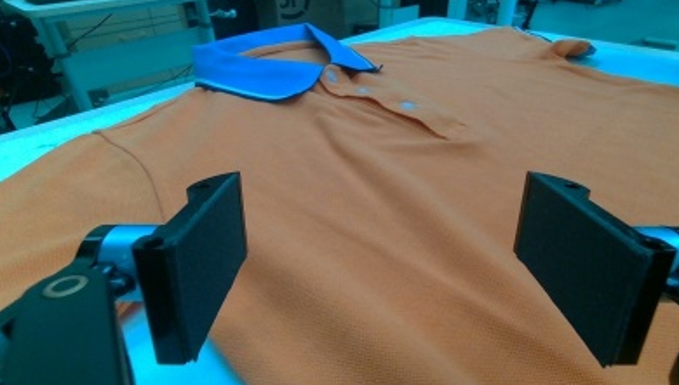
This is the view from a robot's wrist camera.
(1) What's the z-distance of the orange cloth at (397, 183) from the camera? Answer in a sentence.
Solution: The distance from the camera to the orange cloth at (397, 183) is 22.7 centimeters.
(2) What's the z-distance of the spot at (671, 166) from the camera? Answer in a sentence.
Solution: The distance from the camera to the spot at (671, 166) is 23.3 centimeters.
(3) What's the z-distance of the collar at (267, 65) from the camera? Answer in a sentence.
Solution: The distance from the camera to the collar at (267, 65) is 34.9 centimeters.
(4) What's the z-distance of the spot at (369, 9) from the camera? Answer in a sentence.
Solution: The distance from the camera to the spot at (369, 9) is 225.3 centimeters.
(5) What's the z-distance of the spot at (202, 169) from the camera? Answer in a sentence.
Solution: The distance from the camera to the spot at (202, 169) is 25.0 centimeters.
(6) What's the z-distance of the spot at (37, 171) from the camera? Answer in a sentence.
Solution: The distance from the camera to the spot at (37, 171) is 25.7 centimeters.
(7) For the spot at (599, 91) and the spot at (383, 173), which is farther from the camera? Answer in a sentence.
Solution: Depth comparison of the spot at (599, 91) and the spot at (383, 173): the farther is the spot at (599, 91).
